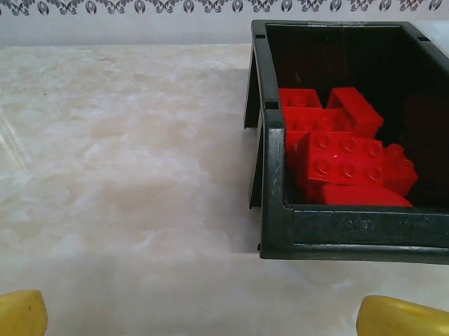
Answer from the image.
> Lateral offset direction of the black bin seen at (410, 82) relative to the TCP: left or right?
right
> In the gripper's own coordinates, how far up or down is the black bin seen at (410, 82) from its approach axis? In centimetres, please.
4.7 centimetres up
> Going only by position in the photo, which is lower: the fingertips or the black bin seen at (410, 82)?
the fingertips
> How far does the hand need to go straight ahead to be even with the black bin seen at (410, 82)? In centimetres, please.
16.2 centimetres
